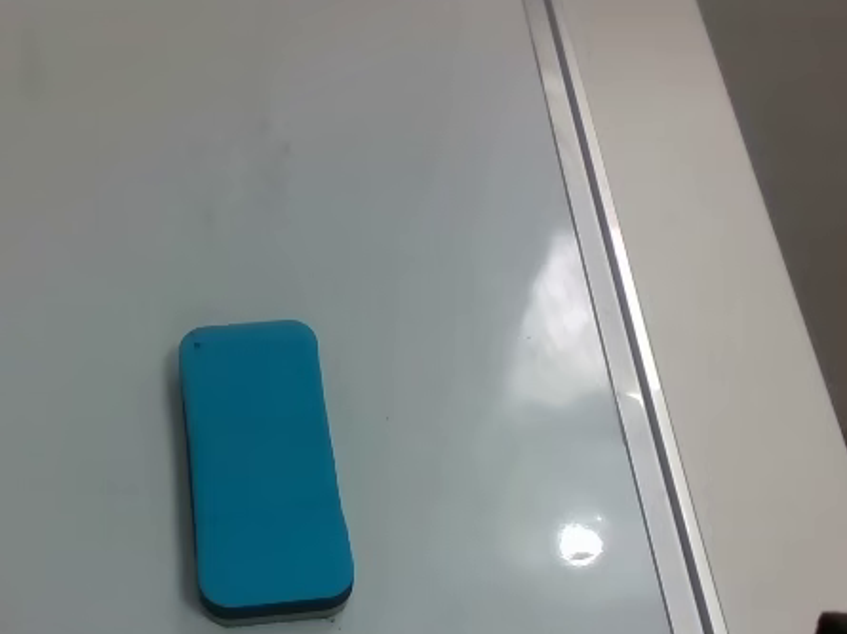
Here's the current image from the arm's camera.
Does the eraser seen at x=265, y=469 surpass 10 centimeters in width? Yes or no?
No

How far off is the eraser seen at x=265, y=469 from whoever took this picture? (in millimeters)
429

